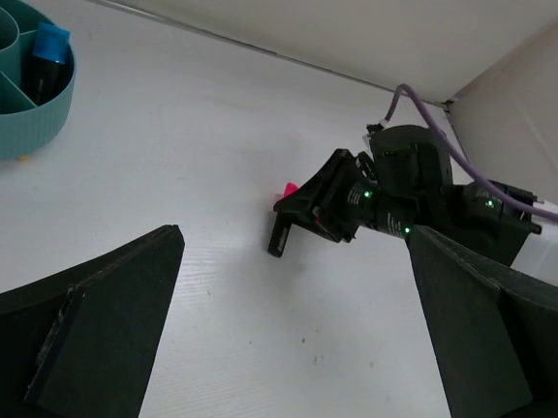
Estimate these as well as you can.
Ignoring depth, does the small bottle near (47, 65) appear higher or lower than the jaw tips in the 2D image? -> higher
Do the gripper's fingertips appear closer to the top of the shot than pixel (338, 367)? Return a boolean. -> true
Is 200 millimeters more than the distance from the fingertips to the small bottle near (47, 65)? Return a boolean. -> false
